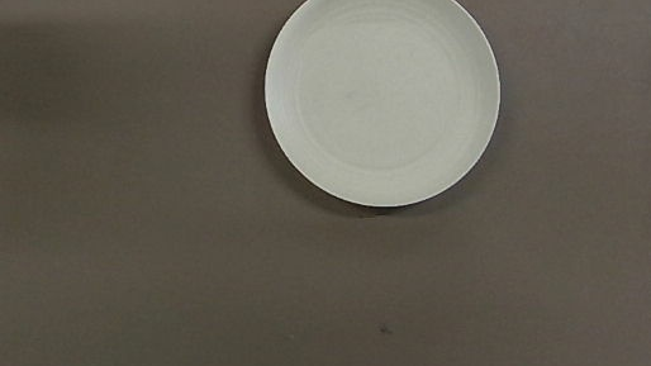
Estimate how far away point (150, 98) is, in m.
0.858
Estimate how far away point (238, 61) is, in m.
0.859
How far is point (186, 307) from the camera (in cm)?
83.9
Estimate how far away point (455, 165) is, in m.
0.836
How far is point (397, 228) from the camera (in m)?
0.845
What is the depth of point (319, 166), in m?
0.839
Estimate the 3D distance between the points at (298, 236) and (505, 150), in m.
0.221
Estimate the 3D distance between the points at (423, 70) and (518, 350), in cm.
28.5
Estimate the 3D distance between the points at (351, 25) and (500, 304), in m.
0.306
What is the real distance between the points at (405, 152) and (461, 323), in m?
0.174
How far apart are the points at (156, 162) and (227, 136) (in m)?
0.074
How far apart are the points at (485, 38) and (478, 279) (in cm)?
23.4
